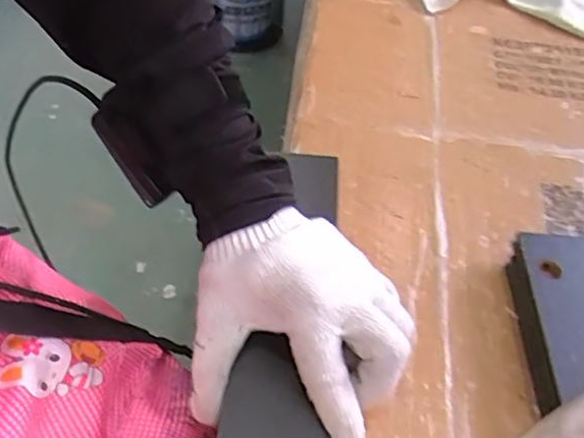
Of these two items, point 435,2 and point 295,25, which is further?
point 295,25

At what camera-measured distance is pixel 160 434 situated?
353 mm

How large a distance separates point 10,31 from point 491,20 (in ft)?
4.688

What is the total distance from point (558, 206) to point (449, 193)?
0.078 metres

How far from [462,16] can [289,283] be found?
14.90 inches

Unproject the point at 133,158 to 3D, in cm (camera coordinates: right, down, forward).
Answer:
(-10.0, -3.8, 37.4)

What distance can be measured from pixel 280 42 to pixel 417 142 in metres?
1.352

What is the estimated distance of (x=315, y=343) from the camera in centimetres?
31.6

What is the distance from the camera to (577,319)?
38.5 cm

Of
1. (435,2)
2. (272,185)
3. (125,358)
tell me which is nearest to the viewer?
(272,185)

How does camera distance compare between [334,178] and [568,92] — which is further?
[568,92]

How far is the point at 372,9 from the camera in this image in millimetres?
588

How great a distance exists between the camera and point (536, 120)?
1.648 feet

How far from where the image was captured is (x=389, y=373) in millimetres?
320

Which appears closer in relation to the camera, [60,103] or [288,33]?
[60,103]

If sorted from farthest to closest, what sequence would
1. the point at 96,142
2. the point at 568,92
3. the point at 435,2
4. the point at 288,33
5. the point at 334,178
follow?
the point at 288,33 > the point at 96,142 > the point at 435,2 > the point at 568,92 > the point at 334,178

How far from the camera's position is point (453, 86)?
0.528 m

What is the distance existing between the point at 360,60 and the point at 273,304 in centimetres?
29.0

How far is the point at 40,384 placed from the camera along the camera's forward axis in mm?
350

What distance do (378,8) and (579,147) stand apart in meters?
0.231

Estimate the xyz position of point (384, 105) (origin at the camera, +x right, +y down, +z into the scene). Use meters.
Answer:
(0.077, -0.095, 0.509)

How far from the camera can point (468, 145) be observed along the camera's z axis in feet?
1.583

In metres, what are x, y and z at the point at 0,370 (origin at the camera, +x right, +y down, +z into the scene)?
(-0.171, 0.089, 0.344)
